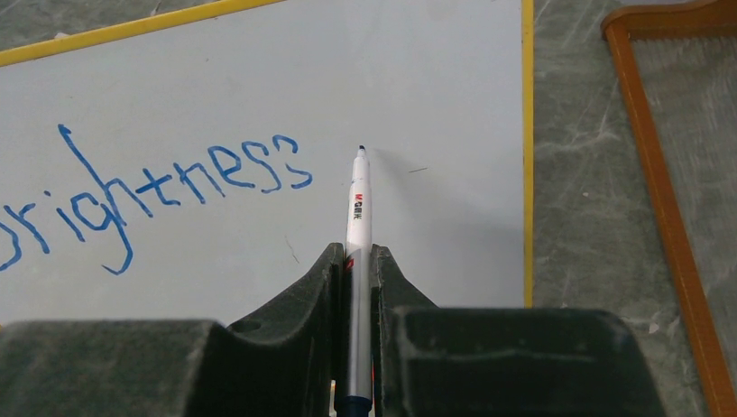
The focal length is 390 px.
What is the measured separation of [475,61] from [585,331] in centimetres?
19.5

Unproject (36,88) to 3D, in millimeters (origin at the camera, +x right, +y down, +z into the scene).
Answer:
(-156, -57, 185)

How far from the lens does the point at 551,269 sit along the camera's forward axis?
0.36 m

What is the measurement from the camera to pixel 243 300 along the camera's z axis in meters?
0.26

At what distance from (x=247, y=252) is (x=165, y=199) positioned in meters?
0.06

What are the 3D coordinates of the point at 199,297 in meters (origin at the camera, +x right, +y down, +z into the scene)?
(-0.109, 0.057, 0.254)

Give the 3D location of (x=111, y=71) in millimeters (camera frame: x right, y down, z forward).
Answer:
(-122, -65, 185)

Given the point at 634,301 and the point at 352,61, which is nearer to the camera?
the point at 352,61

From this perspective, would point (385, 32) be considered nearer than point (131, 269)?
Yes

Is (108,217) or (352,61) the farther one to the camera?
(108,217)

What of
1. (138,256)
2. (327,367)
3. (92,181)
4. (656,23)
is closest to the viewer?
(327,367)

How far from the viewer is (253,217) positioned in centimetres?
23.1

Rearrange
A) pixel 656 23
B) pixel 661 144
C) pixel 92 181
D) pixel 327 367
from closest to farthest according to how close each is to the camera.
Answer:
pixel 327 367 → pixel 92 181 → pixel 661 144 → pixel 656 23

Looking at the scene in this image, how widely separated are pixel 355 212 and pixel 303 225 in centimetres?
8.4

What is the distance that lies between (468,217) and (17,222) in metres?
0.26

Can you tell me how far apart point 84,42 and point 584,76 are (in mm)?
457

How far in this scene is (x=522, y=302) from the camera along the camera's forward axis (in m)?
0.29

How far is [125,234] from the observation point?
0.743ft

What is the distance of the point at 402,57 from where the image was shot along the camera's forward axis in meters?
0.20

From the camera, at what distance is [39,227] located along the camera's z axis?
0.715 ft

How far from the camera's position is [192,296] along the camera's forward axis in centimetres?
25.2

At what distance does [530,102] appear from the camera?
21.7 cm

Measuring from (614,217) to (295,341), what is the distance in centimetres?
39.9
